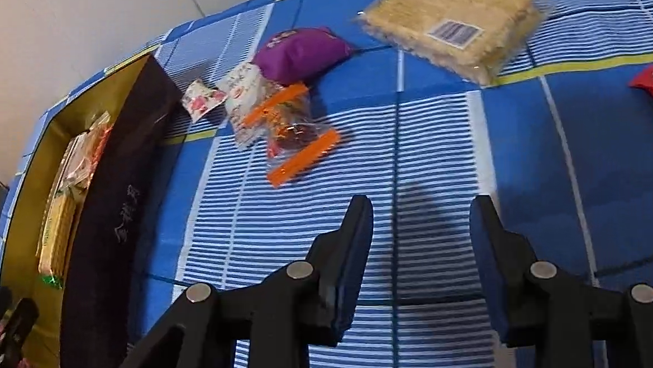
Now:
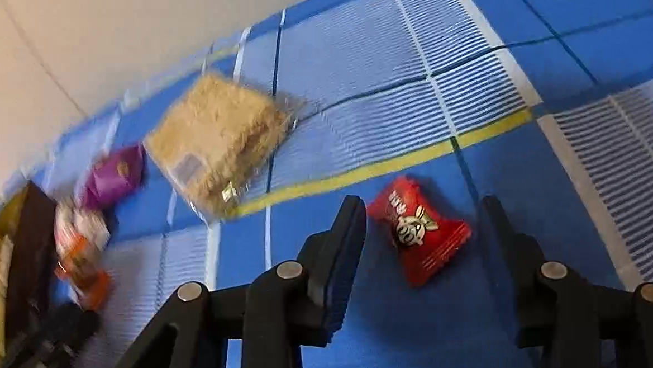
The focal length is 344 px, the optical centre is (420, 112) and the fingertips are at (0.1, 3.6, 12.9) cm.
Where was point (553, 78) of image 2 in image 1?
out of view
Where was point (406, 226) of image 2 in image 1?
out of view
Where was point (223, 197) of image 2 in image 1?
[489, 65]
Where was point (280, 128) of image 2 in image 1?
[535, 20]
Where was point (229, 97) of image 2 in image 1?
out of view
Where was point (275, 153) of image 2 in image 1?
[529, 39]
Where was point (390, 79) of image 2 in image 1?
[614, 3]
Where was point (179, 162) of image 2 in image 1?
[434, 29]
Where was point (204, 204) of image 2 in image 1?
[475, 67]
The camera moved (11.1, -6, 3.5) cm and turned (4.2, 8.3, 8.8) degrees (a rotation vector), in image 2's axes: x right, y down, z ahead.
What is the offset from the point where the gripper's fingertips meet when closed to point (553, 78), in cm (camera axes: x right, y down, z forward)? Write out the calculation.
Match in image 1: out of view, so can't triangulate
Depth ≈ 16.9 cm
Right of the camera ≈ 7.0 cm
Down from the camera ≈ -1.8 cm
Offset = (right, down, depth) − fingertips = (7.0, -1.8, 16.9) − (0.1, 3.6, 12.9) = (6.9, -5.4, 4.0) cm
Between the fingers? no
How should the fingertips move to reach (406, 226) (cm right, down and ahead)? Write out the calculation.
Match in image 1: out of view, so can't triangulate
Depth ≈ 12.2 cm
Right of the camera ≈ -0.5 cm
Down from the camera ≈ 4.2 cm
Offset = (right, down, depth) − fingertips = (-0.5, 4.2, 12.2) − (0.1, 3.6, 12.9) = (-0.6, 0.6, -0.7) cm
Between the fingers? yes
